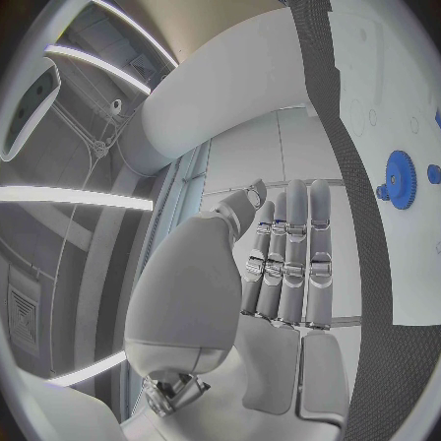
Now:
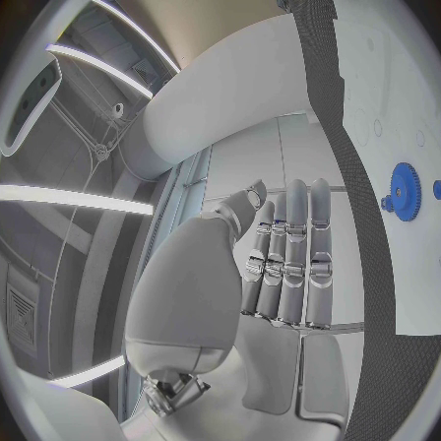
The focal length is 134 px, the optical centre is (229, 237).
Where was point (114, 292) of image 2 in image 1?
[115, 288]
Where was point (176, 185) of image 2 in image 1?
[176, 180]
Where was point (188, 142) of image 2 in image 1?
[187, 136]
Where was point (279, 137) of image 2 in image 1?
[278, 130]
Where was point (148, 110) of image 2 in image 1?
[146, 106]
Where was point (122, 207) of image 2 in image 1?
[122, 203]
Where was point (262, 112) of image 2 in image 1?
[261, 106]
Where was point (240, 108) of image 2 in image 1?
[239, 102]
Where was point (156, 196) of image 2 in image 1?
[155, 191]
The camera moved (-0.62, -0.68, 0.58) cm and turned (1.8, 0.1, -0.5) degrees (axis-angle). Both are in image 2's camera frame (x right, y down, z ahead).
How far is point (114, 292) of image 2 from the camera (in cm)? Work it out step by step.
Match in image 1: (115, 288)
Lens distortion: too large to triangulate
Depth: about 139.9 cm
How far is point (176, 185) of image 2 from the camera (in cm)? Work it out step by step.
Match in image 1: (176, 180)
Lens distortion: too large to triangulate
Depth: about 202.0 cm
